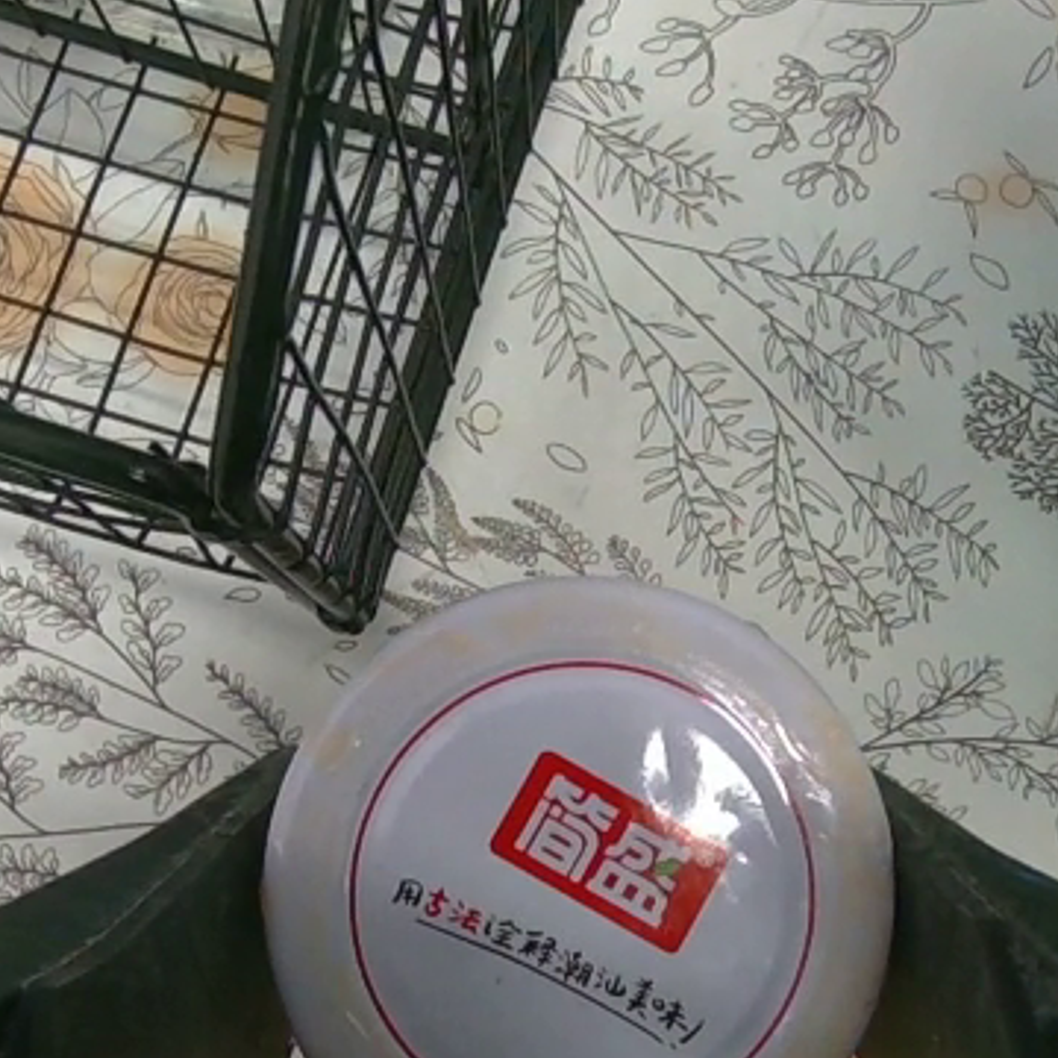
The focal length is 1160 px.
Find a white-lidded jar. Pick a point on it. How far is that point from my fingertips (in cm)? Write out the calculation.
Where the fingertips would meet: at (574, 785), depth ≈ 14.9 cm
White-lidded jar: at (580, 886), depth ≈ 10.7 cm
Ahead = object depth - fingertip depth = 10.7 - 14.9 = -4.2 cm
Right of the fingertips ≈ 0.1 cm
Down from the fingertips ≈ 0.4 cm
Total distance = √(ahead² + right² + down²) = √((-4.2)² + 0.1² + 0.4²) = 4.2 cm
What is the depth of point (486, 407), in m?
0.211
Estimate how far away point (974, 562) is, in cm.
21.3
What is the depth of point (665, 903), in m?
0.107
